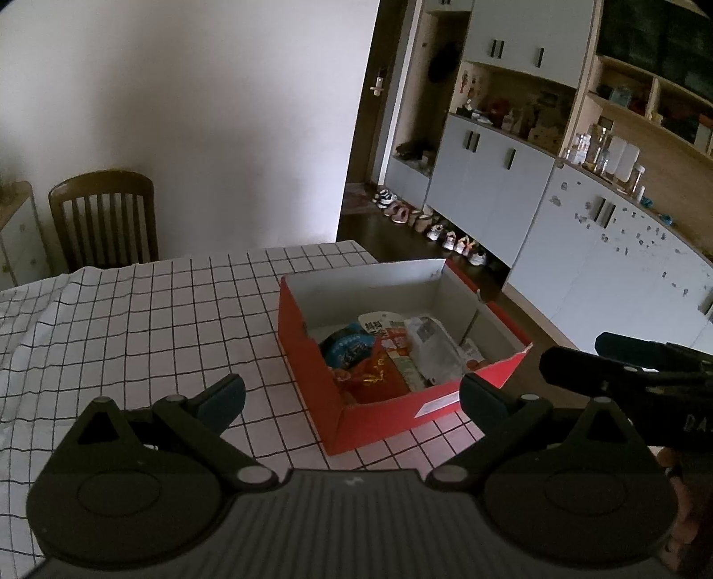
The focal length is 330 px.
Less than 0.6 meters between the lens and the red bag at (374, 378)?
yes

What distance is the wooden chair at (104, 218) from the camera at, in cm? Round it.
93 centimeters

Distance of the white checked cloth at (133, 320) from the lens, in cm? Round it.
44 centimeters

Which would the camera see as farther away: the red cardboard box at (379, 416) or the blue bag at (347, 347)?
the blue bag

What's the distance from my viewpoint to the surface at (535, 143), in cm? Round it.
179 centimeters

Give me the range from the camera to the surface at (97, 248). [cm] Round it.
97 centimeters

